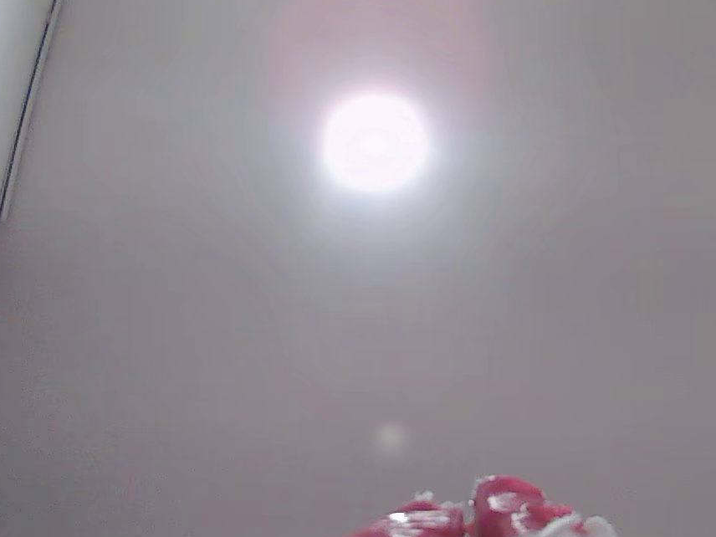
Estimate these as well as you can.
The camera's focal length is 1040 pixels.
Q: What is the true 3D distance from the surface at column 409, row 365 to the surface at column 707, row 332? Roughly is fine. Don't use digits.
A: thirteen inches
Q: I'd like the distance from the camera to the surface at column 652, row 137. Roughly is fine. Don't use digits.
A: forty-three inches
Q: Does the surface at column 143, row 438 lie beyond 29 inches of the camera? True or false?
A: true
Q: Roughly how far is the surface at column 202, row 430 from the surface at column 652, row 137 in the actual scene? Roughly is fine. Don't use digits.
A: twenty-three inches
Q: Kindly provide the distance between the surface at column 437, row 301 and the surface at column 496, row 371. Roughly is fine. Don't use digits.
A: four inches
Q: How far from the camera would you say the surface at column 202, row 430 is? Roughly is fine. Don't use digits.
A: forty-one inches
Q: Tell me how far into the scene the surface at column 409, row 365 sits, measured from the camera. Roughly is fine. Don't use digits.
A: forty-one inches
